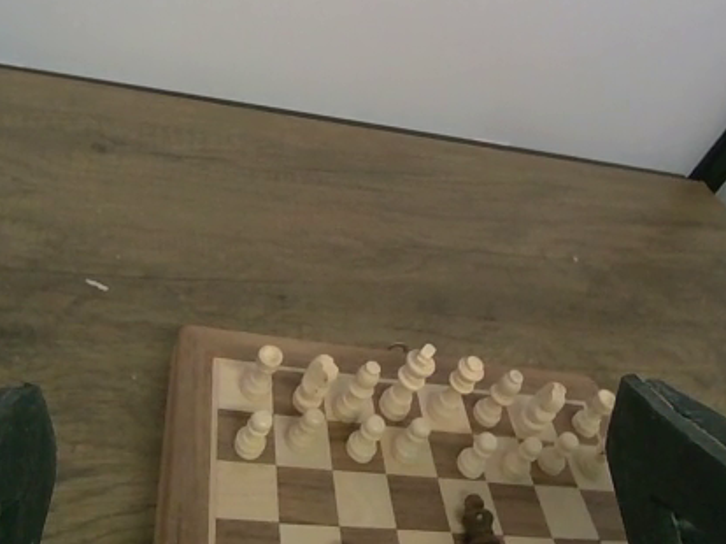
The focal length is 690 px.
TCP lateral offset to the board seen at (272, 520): Left 3 centimeters
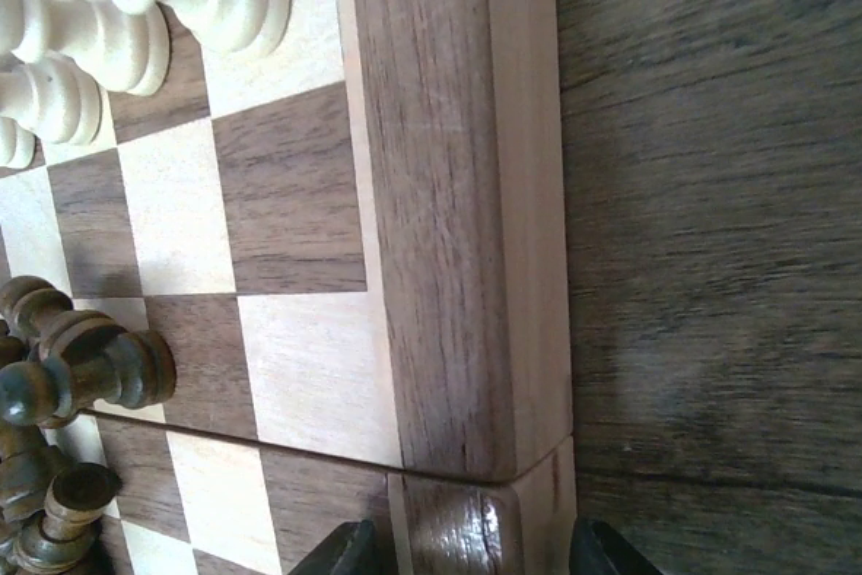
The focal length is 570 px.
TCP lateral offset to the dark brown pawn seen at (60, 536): Left 10 centimeters
